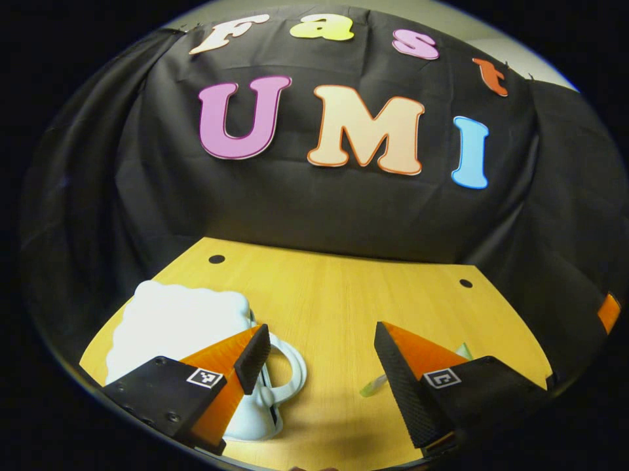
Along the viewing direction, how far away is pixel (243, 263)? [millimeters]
590
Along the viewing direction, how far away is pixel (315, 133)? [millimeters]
507
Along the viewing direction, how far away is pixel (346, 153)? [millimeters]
528
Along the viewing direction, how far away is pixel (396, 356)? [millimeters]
94
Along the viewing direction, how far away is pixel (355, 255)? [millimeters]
694
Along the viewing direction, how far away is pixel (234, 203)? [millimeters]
640
